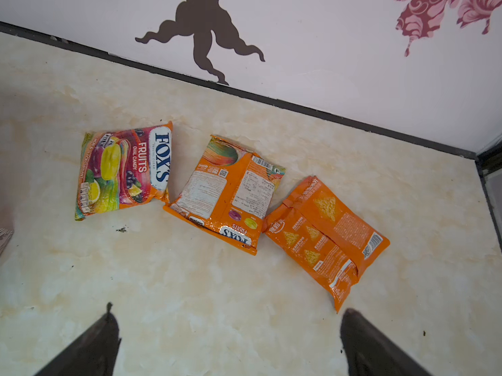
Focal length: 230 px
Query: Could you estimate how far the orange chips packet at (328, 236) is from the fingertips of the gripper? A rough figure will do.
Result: 0.26 m.
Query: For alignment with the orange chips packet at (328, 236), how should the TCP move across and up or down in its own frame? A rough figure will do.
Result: 0.14 m right, then 0.10 m down.
